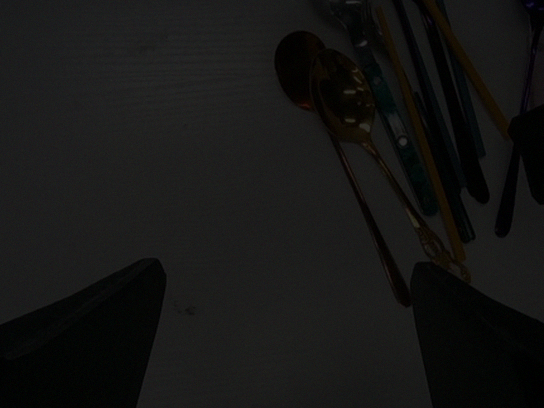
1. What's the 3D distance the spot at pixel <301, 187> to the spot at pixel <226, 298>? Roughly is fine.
0.09 meters.
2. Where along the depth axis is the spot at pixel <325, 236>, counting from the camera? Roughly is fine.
0.35 meters.
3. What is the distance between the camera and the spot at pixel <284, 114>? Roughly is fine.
0.35 meters.
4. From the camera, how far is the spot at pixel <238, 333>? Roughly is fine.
0.35 meters.
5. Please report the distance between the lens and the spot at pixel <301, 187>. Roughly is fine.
0.35 meters.
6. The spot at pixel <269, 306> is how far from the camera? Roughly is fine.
0.35 meters.
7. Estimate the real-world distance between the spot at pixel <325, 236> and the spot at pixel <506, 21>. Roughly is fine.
0.21 meters.
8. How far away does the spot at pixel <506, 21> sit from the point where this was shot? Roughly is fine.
0.35 meters.
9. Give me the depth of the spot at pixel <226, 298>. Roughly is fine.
0.35 meters.
